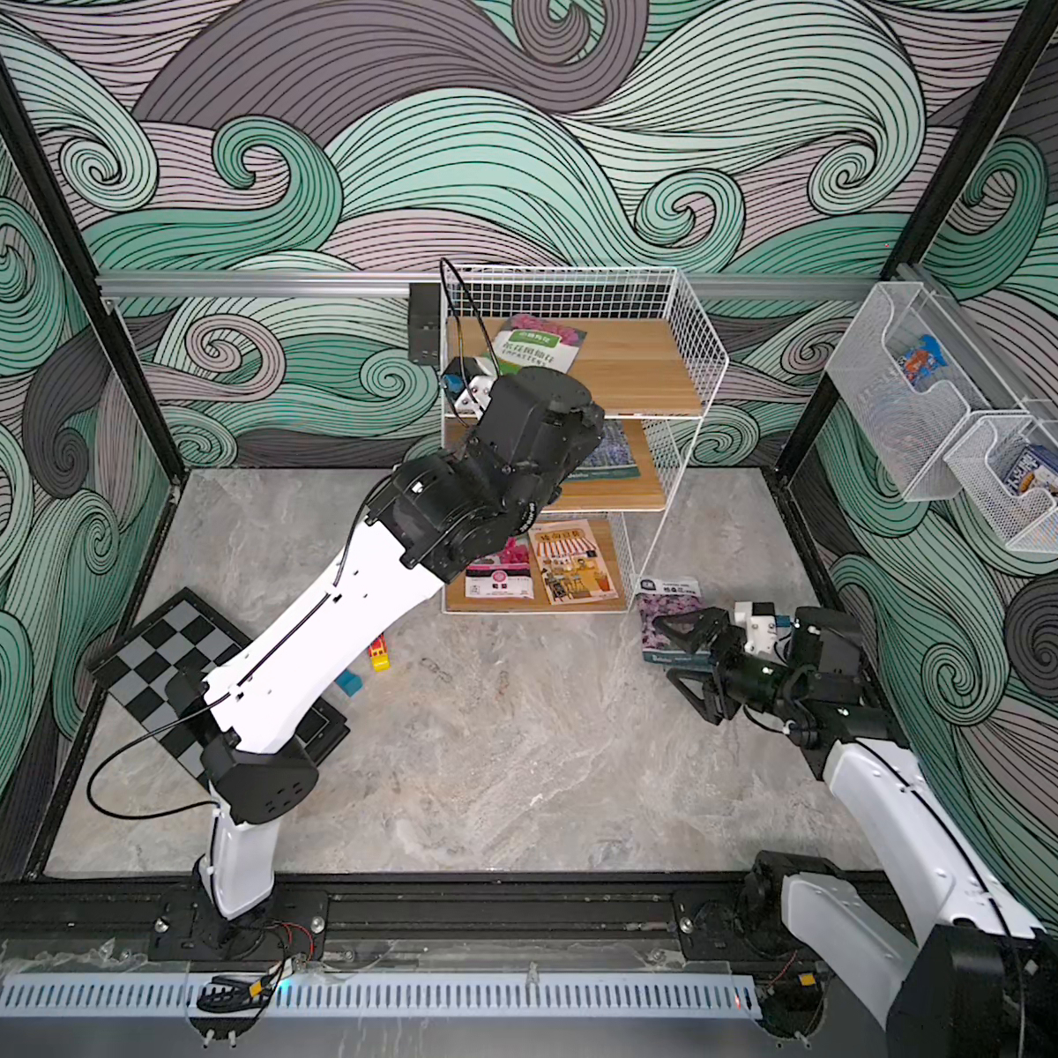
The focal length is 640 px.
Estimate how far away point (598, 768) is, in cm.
87.4
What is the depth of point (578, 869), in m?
0.80
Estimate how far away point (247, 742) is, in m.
0.44
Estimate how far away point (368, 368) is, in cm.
112.2
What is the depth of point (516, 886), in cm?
78.3
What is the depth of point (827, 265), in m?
0.97
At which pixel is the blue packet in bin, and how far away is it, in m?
(1034, 468), 0.681 m
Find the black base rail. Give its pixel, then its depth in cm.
(330, 920), 75.6 cm
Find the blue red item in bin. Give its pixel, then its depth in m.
(923, 361), 0.844 m
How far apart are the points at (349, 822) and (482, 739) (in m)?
0.21
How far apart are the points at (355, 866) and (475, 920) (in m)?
0.16
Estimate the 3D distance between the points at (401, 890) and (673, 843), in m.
0.35
